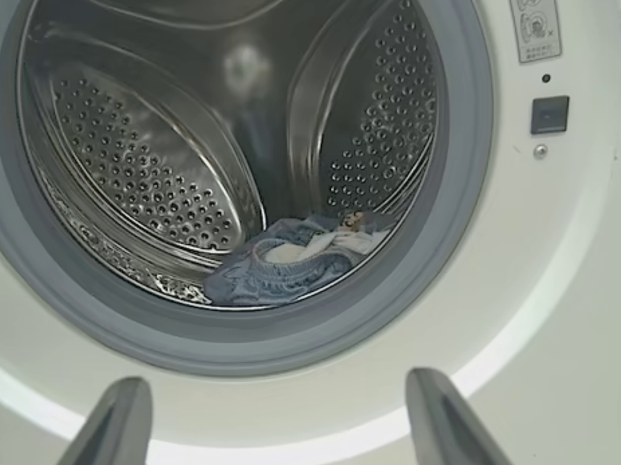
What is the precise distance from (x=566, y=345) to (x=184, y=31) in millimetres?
506

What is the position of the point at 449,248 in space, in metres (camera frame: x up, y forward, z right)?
(-0.012, 0.437, 0.091)

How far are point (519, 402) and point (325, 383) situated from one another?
0.451ft

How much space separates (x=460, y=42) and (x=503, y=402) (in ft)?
0.80

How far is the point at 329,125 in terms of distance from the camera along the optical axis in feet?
2.48

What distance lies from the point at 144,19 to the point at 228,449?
481 millimetres

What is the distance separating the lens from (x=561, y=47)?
1.307 feet

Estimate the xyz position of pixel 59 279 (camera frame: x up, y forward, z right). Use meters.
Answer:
(-0.032, 0.435, -0.168)

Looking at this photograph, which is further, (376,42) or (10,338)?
(376,42)

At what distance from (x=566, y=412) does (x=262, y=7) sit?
49.0 cm

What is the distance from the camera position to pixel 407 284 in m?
0.44

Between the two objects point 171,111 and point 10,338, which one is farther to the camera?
point 171,111

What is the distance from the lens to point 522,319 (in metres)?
0.45

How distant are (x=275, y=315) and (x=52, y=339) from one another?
15.9 cm

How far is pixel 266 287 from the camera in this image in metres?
0.53

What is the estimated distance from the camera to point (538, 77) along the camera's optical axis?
1.327 ft

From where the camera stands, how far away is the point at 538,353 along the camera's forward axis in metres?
0.45

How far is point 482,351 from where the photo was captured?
0.46 m

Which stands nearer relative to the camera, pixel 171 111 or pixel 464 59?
pixel 464 59

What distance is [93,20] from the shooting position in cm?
74.4

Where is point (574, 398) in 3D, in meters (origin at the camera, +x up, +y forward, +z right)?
(-0.119, 0.467, 0.187)
